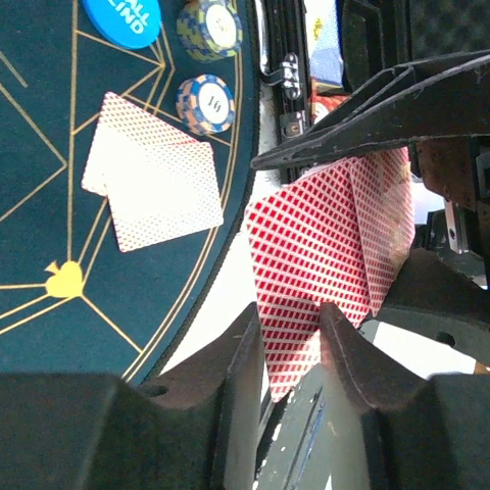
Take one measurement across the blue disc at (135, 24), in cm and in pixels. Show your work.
Physical span ~ 4.2 cm
Endpoints: (94, 24), (159, 24)
Apparent span = 159 - 94 = 65 px
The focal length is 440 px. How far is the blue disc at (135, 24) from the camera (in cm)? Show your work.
Depth = focal length * physical span / apparent span = 440 * 4.2 / 65 = 28.4 cm
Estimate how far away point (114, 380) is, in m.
0.034
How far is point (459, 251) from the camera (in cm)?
21.8
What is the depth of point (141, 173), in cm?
28.5
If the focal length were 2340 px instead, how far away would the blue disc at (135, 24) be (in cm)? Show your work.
Depth = focal length * physical span / apparent span = 2340 * 4.2 / 65 = 151.2 cm
